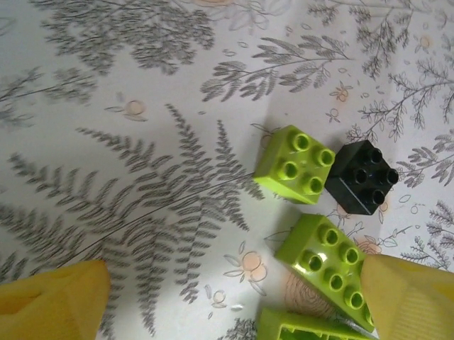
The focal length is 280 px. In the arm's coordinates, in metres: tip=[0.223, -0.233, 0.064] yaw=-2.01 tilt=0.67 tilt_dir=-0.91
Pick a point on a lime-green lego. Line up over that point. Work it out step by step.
Lime-green lego: at (295, 163)
Spot straight below the gripper: (200, 250)
Gap right in the image ≈ 0.040 m
Gap up in the image ≈ 0.043 m
Image right, in the arm's axes = (cos(yaw), sin(yaw)) = (cos(-2.01), sin(-2.01)) = (-0.425, -0.905)
Image up, in the arm's axes = (-sin(yaw), cos(yaw)) = (0.905, -0.425)
Move = gap right × image right + gap up × image up = 0.040 × (-0.425, -0.905) + 0.043 × (0.905, -0.425) = (0.022, -0.054) m
New position = tip + move = (0.223, -0.233) + (0.022, -0.054) = (0.245, -0.287) m
Length of the move = √(0.022² + (-0.054)²) = 0.058 m
Lined up already (within 0.02 m)? 0.058 ≥ 0.02, so no
